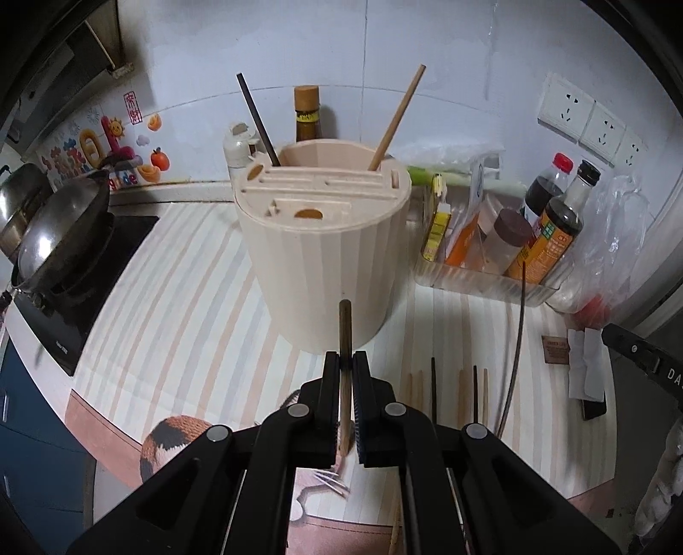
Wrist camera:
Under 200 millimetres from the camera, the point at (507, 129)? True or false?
false
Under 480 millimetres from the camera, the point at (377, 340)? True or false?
true
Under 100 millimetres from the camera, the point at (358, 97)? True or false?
false
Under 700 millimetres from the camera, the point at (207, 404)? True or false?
true
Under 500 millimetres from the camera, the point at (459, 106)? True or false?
true
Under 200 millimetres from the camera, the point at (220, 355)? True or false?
false
